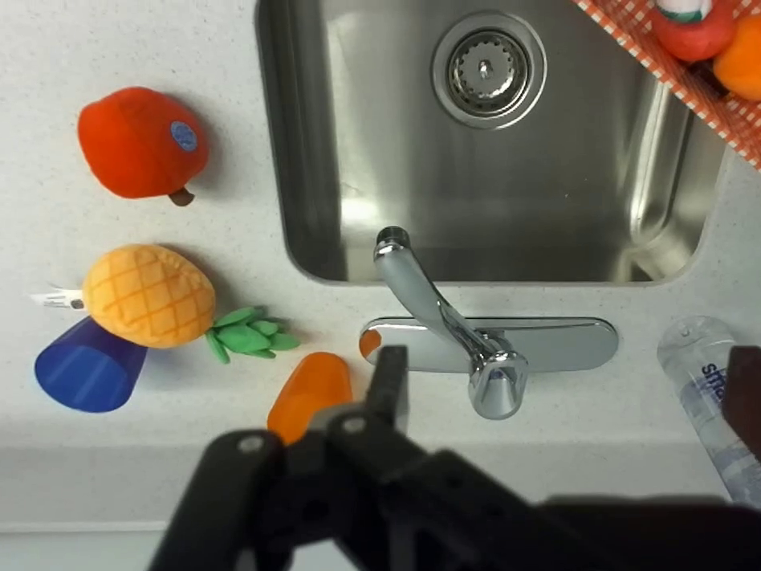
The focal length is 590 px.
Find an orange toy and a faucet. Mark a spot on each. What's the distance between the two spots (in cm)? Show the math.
Orange toy: pixel (139, 131), depth ≈ 40.5 cm
Faucet: pixel (499, 368), depth ≈ 49.1 cm
Gap in the image plane ≈ 30.9 cm
Depth gap = 49.1 − 40.5 = 8.6 cm
Distance = √(gap in the image plane² + depth gap²) = √(30.9² + 8.6²) = 32.1 cm
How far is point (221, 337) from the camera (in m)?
0.524
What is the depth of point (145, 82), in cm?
45.1
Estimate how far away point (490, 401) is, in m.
0.504
